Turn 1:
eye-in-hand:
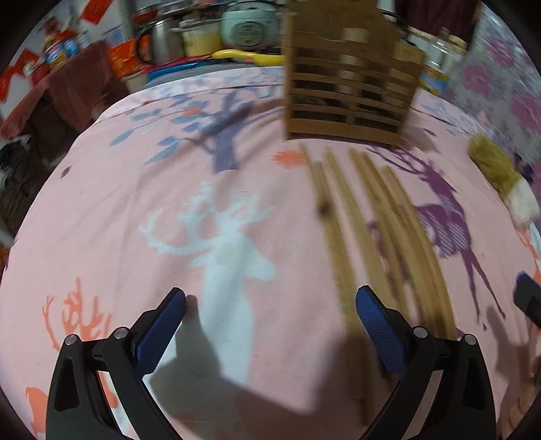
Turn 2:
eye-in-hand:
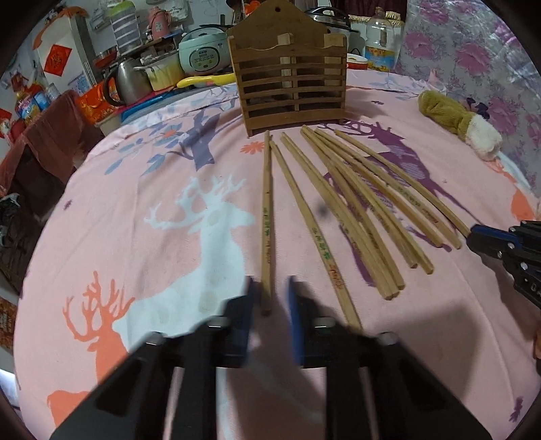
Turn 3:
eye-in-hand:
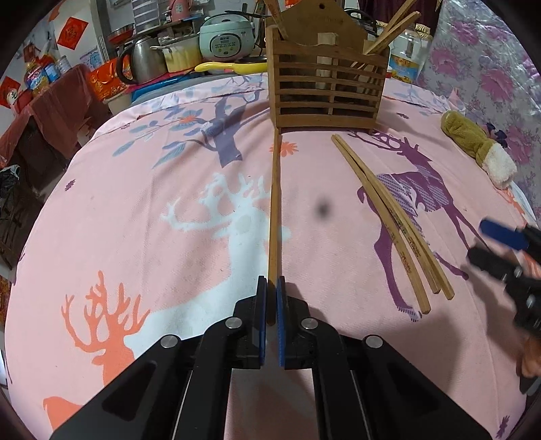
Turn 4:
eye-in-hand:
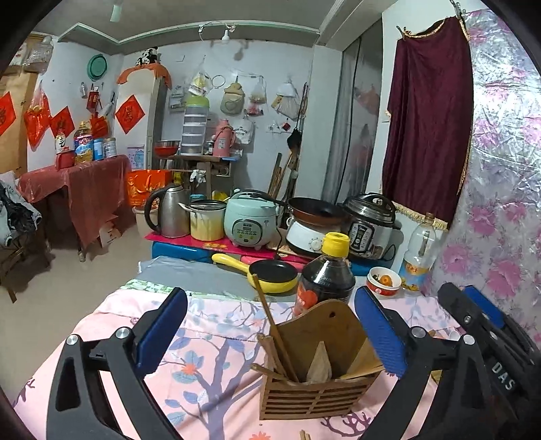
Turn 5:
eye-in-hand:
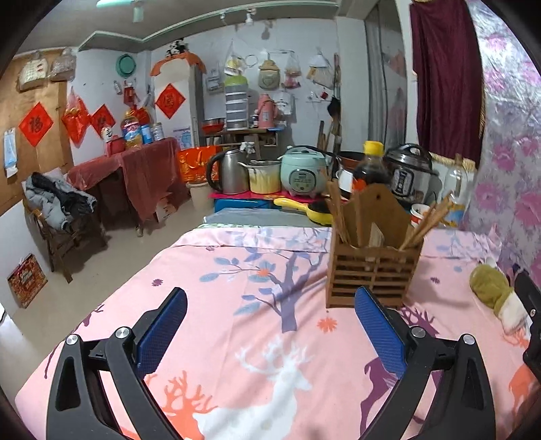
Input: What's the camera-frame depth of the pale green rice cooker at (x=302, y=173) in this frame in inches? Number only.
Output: 33.2
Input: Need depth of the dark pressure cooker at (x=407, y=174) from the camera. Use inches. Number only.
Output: 29.1
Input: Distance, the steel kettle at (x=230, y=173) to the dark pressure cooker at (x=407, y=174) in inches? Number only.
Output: 32.2
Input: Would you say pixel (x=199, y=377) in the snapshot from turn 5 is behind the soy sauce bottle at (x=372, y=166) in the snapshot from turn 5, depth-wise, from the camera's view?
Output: no
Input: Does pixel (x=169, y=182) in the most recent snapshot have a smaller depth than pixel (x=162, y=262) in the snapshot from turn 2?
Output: no
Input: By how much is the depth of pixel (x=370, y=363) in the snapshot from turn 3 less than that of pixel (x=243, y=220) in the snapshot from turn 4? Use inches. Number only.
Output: 28.2
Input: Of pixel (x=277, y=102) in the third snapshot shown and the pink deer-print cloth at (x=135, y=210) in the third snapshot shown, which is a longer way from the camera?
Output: pixel (x=277, y=102) in the third snapshot shown
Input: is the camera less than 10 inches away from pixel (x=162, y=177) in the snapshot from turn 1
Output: yes
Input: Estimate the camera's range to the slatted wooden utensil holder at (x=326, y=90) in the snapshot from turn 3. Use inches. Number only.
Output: 7.8
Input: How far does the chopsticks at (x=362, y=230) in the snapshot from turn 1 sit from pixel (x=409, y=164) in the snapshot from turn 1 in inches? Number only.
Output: 4.7
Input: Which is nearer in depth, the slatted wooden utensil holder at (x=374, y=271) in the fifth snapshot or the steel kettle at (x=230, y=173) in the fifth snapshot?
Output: slatted wooden utensil holder
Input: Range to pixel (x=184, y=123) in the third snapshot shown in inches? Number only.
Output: 10.4
